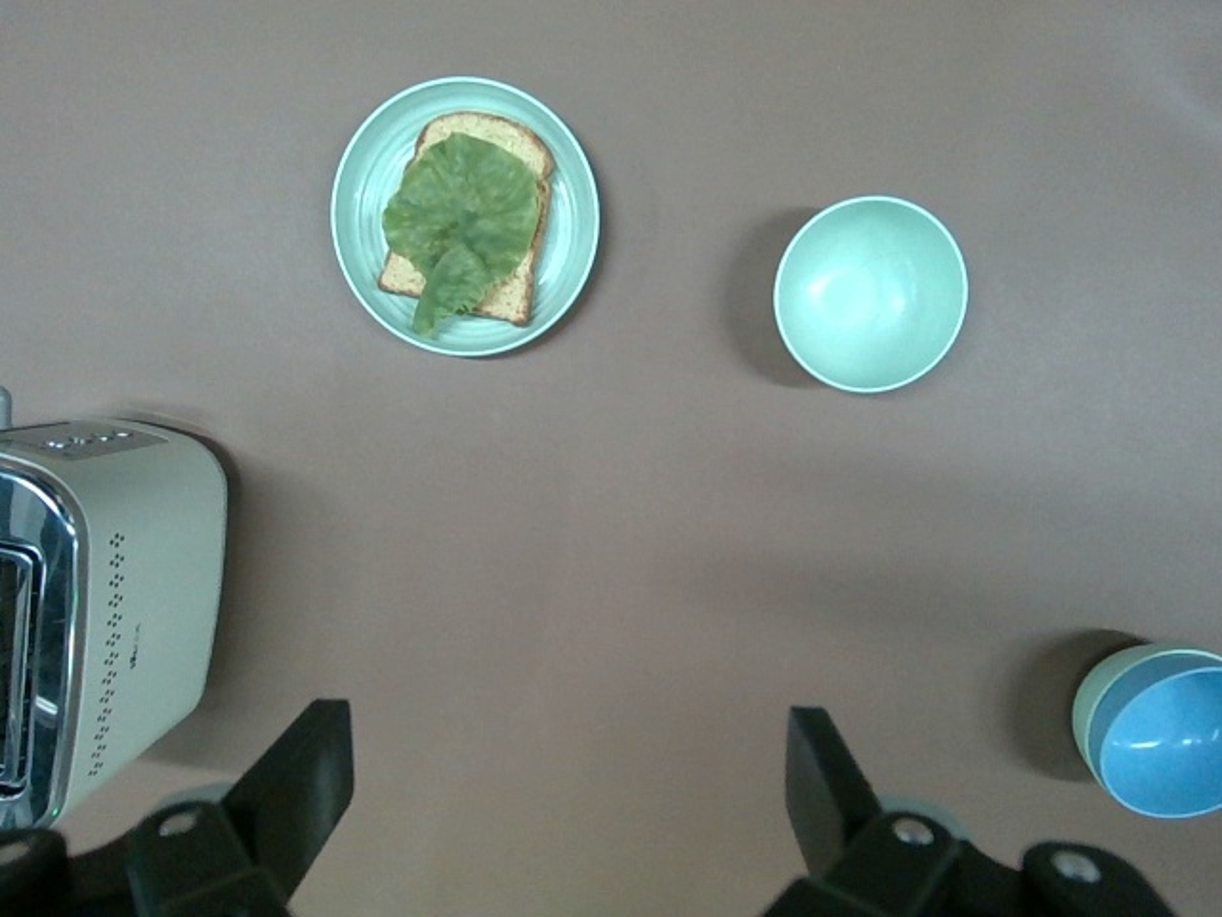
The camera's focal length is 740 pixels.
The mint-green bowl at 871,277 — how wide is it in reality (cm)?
about 13.4 cm
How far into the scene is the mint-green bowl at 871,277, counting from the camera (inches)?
about 21.9 in
